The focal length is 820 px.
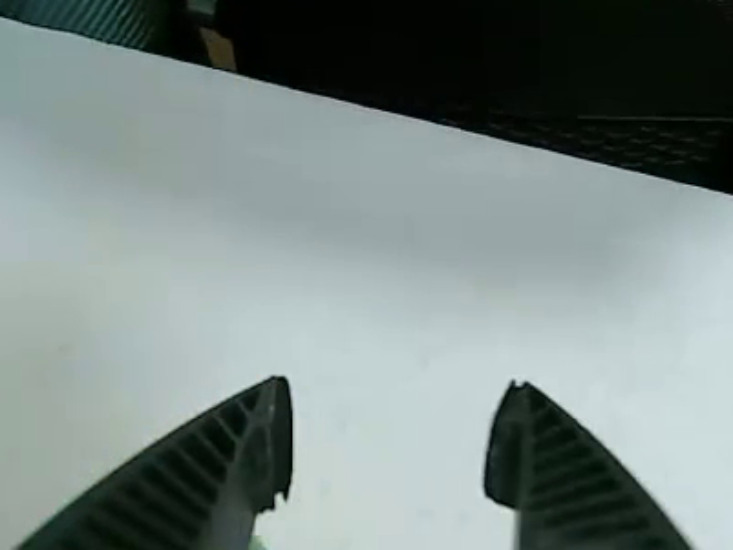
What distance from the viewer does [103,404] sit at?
0.360 m

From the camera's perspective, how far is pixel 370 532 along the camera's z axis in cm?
34.3

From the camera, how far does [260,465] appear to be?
0.411 ft

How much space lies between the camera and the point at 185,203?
40.0 cm

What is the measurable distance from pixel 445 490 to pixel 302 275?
11.7 centimetres

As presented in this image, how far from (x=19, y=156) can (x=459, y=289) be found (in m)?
0.229

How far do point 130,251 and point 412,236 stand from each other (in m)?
0.135

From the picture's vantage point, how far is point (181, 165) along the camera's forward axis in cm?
40.8

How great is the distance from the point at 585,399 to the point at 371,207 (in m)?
0.133

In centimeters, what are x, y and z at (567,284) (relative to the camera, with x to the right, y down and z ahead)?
(9.5, 0.4, 39.2)

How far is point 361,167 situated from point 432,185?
37 mm

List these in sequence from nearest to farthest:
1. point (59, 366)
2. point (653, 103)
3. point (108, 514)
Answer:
1. point (108, 514)
2. point (59, 366)
3. point (653, 103)

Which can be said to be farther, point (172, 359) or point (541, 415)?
point (172, 359)

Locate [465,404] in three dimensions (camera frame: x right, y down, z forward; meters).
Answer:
(0.044, 0.058, 0.367)

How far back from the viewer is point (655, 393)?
1.225ft

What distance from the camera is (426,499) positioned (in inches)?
13.74

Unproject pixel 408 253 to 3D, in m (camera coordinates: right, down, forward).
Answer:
(0.020, -0.011, 0.394)

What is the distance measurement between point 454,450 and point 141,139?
0.216 meters

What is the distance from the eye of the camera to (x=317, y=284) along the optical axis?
386 millimetres

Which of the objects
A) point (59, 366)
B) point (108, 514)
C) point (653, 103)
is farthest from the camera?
point (653, 103)

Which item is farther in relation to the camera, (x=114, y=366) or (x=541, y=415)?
(x=114, y=366)

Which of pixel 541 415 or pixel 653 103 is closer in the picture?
pixel 541 415

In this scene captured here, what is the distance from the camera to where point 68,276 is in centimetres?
38.4
